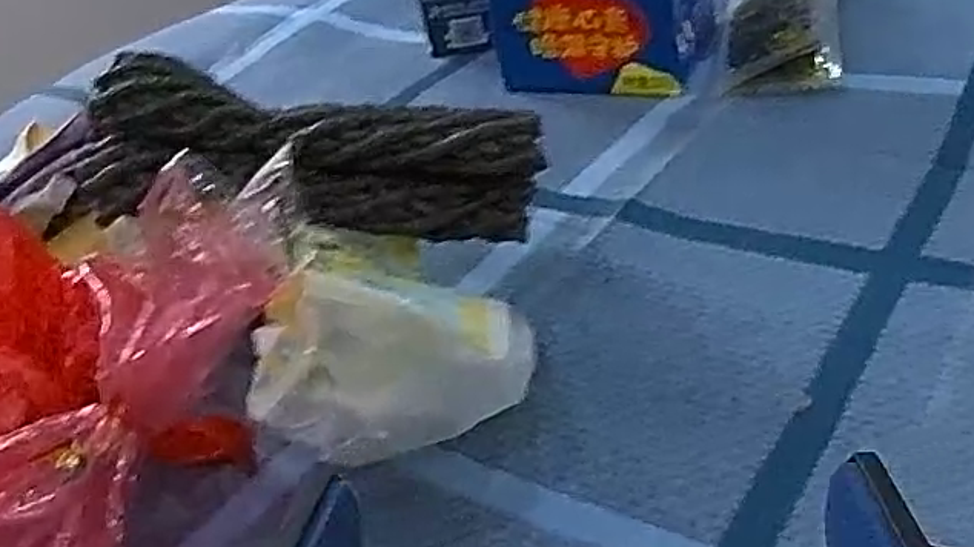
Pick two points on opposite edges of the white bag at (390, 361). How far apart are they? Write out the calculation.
Physical size ≈ 5.4 cm
Opposite edges: (266, 313), (511, 408)
Apparent size = √((511 - 266)² + (408 - 313)²) = 263 px
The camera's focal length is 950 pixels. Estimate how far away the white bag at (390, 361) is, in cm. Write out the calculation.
Distance = focal length · physical size / apparent size = 950 · 5.4 / 263 = 19.5 cm
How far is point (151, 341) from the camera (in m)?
0.175
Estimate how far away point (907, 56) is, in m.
0.347
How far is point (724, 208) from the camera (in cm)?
28.4
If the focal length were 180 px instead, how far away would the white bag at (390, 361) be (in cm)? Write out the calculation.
Distance = focal length · physical size / apparent size = 180 · 5.4 / 263 = 3.7 cm
